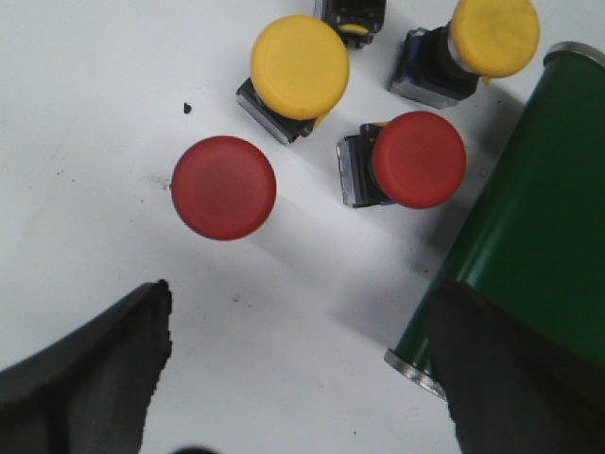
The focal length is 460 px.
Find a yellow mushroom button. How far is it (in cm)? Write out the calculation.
Location: (299, 63)
Edges: (251, 67), (348, 67)
Size in the image = 348 − 251 = 97 px
Real size ≈ 3.7 cm
Distance = focal length × real size ÷ size in the image = 460 × 3.7 ÷ 97 = 17.5 cm
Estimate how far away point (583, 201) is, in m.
0.201
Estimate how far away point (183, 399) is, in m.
0.240
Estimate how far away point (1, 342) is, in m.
0.226
